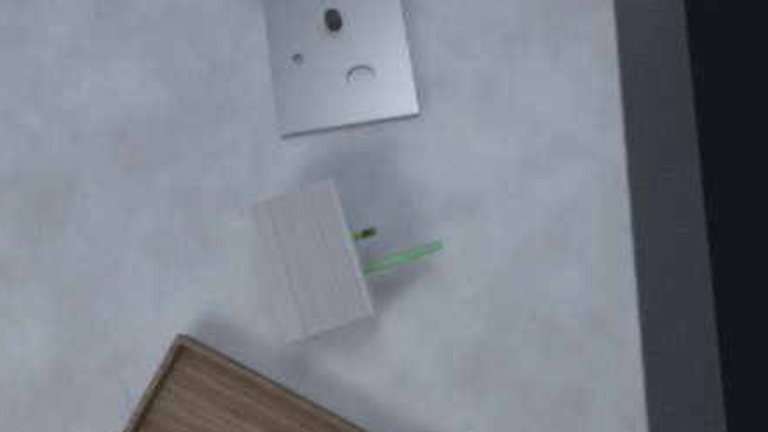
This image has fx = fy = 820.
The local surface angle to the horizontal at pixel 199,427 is 0°.
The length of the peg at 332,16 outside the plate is 12 mm.
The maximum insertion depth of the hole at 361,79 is 6 mm.
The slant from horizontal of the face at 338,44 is 0°.
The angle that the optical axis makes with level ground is 79°.
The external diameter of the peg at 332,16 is 11 mm.
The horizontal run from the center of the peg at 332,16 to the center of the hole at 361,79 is 44 mm.
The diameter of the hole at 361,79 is 20 mm.
